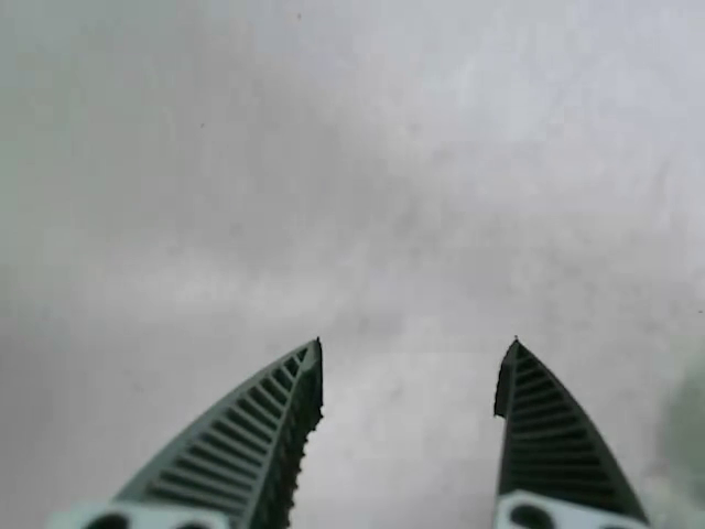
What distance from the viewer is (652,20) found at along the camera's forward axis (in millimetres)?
191

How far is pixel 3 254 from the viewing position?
22.3cm

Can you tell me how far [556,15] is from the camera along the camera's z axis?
191mm
